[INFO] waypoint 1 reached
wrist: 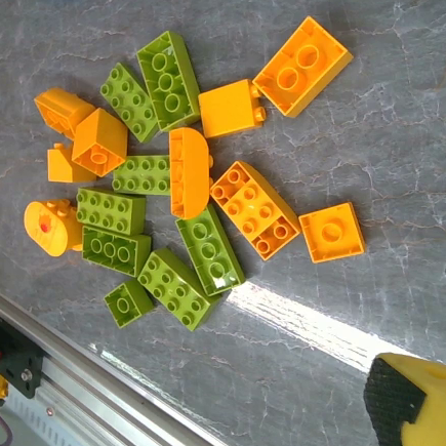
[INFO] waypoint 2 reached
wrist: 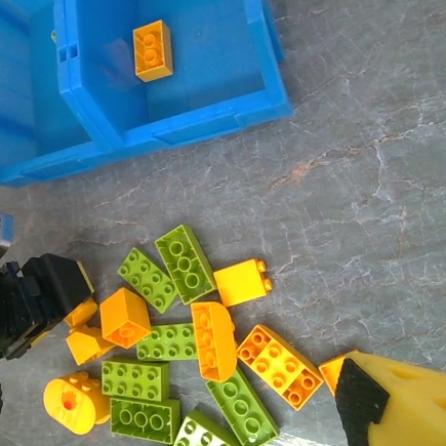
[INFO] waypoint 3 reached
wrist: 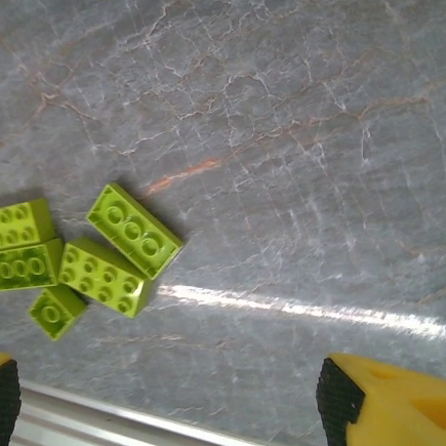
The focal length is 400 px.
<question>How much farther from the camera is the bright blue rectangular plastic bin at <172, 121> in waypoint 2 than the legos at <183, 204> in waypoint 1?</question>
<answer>5.2 cm</answer>
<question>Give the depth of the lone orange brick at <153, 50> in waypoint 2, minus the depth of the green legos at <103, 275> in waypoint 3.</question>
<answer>11.4 cm</answer>
